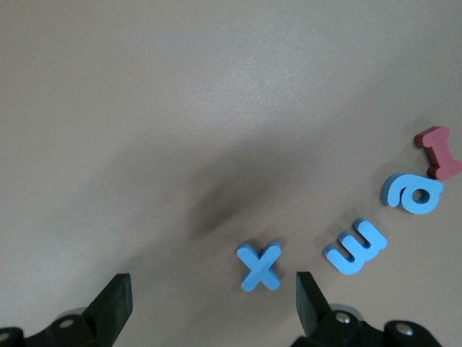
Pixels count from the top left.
**Question:** How far is the red letter in front of your fingers, counting only the direction they point?
**Answer:** 1.6 centimetres

**Question:** What lateral correction lines the TCP up with the red letter?
**Answer:** right: 13.5 centimetres

